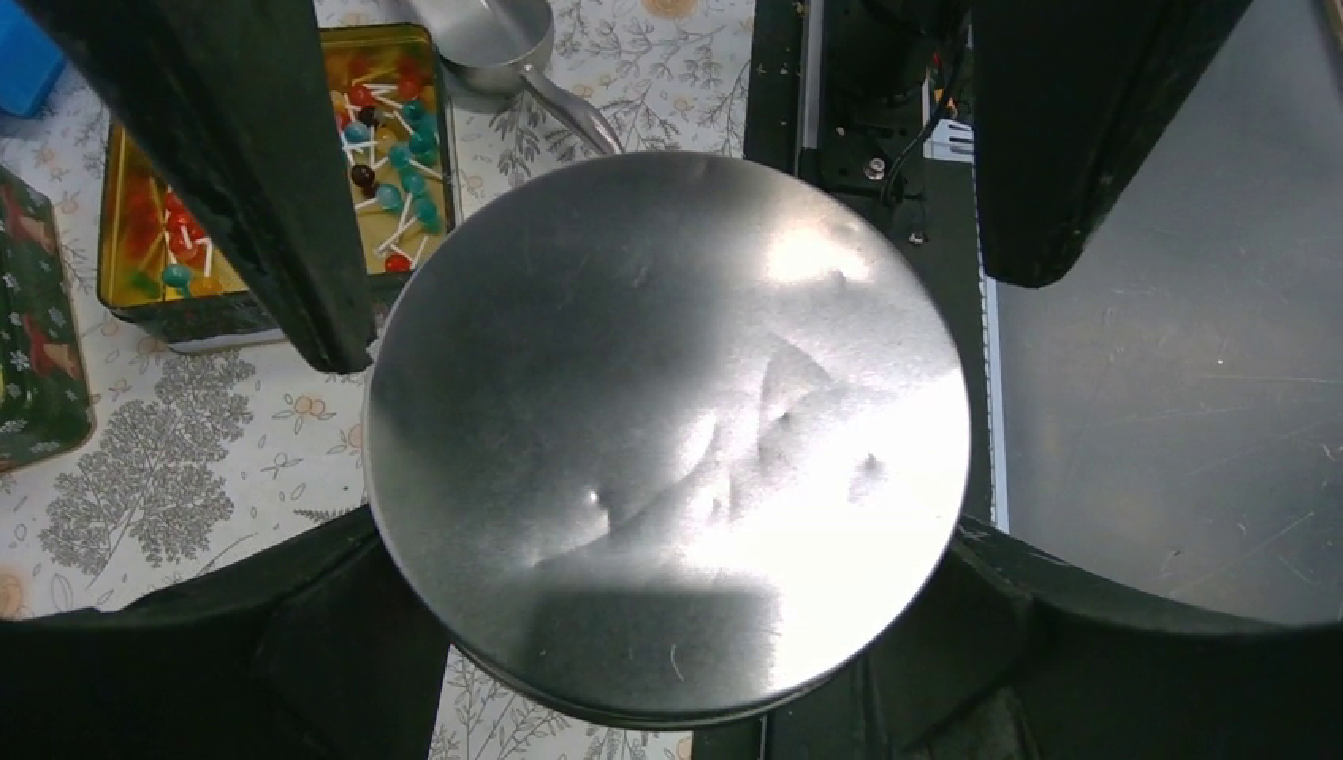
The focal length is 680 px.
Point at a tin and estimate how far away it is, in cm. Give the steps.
Pixel: (665, 412)
Edge pixels: (440, 620), (893, 248)
Size in the image = √((893 − 440)² + (620 − 248)²) = 586 px
Physical size ≈ 8.0 cm
Distance = focal length × physical size ÷ size in the image = 680 × 8.0 ÷ 586 = 9.3 cm
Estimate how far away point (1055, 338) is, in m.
0.42
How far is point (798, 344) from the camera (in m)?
0.10
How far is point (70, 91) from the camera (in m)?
0.43
